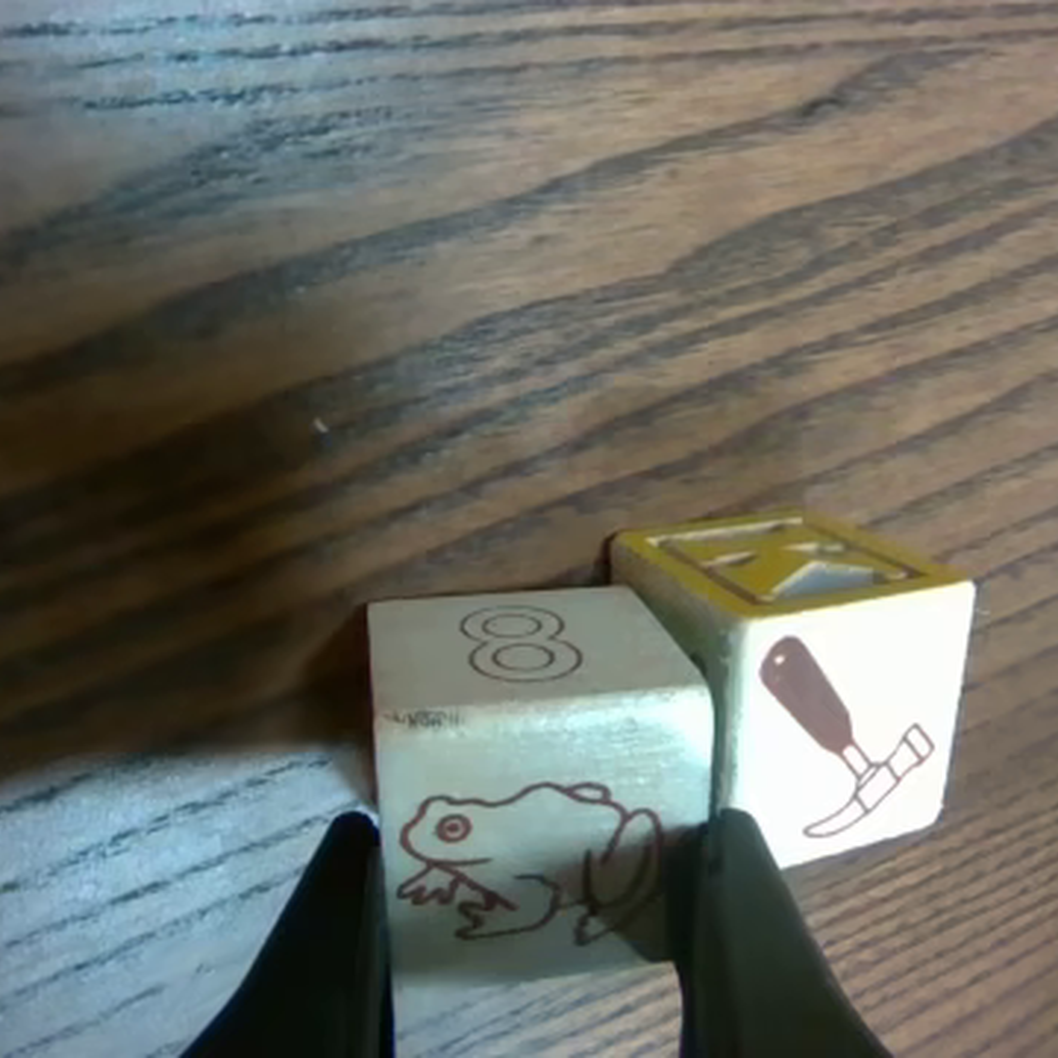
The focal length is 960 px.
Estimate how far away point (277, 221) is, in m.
0.094
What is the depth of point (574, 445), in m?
0.113
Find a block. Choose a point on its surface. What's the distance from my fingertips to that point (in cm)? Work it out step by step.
Where the fingertips would meet: pixel (514, 869), depth ≈ 9.5 cm
Block: pixel (536, 686), depth ≈ 8.8 cm
Forward = object depth - fingertip depth = 8.8 - 9.5 = -0.7 cm
Right of the fingertips ≈ 0.2 cm
Down from the fingertips ≈ -1.9 cm
Straight-line distance = √(forward² + right² + down²) = √((-0.7)² + 0.2² + (-1.9)²) = 2.0 cm
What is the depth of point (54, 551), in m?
0.095
